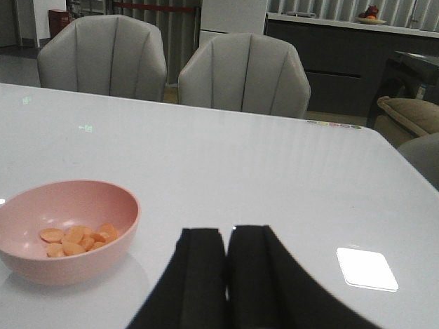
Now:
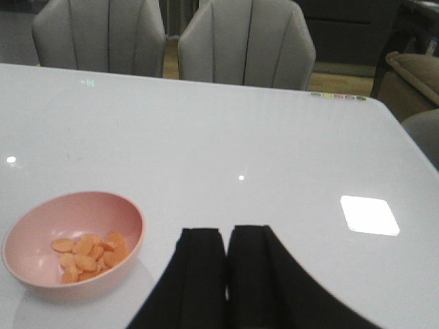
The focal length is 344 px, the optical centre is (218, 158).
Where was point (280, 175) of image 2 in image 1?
[279, 186]
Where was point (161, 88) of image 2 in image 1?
[161, 110]
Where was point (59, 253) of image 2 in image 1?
[46, 243]
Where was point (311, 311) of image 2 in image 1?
on the gripper
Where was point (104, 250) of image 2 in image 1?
[95, 241]
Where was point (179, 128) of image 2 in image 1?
[177, 143]
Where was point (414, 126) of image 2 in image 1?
[409, 150]
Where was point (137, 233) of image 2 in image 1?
[131, 223]
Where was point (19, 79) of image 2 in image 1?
[20, 96]
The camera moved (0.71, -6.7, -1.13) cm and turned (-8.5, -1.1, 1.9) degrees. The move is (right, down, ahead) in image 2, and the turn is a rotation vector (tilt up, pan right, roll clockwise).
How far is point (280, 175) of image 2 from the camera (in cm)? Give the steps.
Same point in image 1: (279, 186)
Lens distortion: small
With the camera's turn undone = (279, 186) rotated by (8.5, 1.1, -1.9) degrees = (286, 133)
Disparity in y = 133 - 175 = -42 px
Pixels from centre = 133 - 158 = -25 px
Depth = (focal length * move down - pixels from centre * move ahead) / disparity = (344 * (-6.7) - (-25) * (-1.13)) / (-42) = (-2304.8 - 28.25) / (-42) = -2333.05 / (-42) = 55.5 cm
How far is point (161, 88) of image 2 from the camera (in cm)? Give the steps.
Same point in image 1: (161, 110)
Lens distortion: small
With the camera's turn undone = (161, 110) rotated by (8.5, 1.1, -1.9) degrees = (164, 59)
Disparity in y = 59 - 88 = -29 px
Pixels from centre = 59 - 158 = -99 px
Depth = (focal length * move down - pixels from centre * move ahead) / disparity = (344 * (-6.7) - (-99) * (-1.13)) / (-29) = (-2304.8 - 111.87) / (-29) = -2416.67 / (-29) = 83.3 cm
